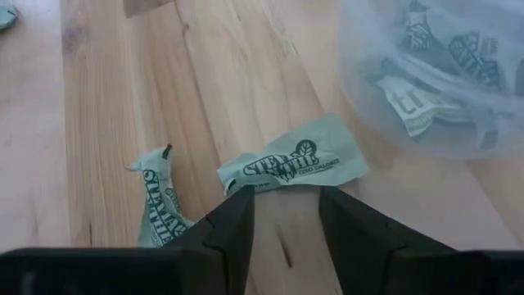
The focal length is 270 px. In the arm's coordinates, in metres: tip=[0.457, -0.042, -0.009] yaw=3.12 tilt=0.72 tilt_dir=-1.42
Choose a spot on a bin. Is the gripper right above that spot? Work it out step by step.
Bin: pixel (426, 97)
Spot straight below the gripper: (288, 193)
Offset right in the image ≈ 0.054 m
Offset up in the image ≈ 0.032 m
Image right, in the arm's axes = (cos(yaw), sin(yaw)) = (cos(3.12), sin(3.12)) = (-1.000, 0.022)
Image up, in the arm's axes = (-sin(yaw), cos(yaw)) = (-0.022, -1.000)
Move = offset right × image right + offset up × image up = 0.054 × (-1.000, 0.022) + 0.032 × (-0.022, -1.000) = (-0.055, -0.031) m
Target = tip + move = (0.457, -0.042) + (-0.055, -0.031) = (0.402, -0.073) m
Distance to move = √((-0.055)² + (-0.031)²) = 0.063 m
Lined up (within 0.02 m)? 0.063 ≥ 0.02, so no
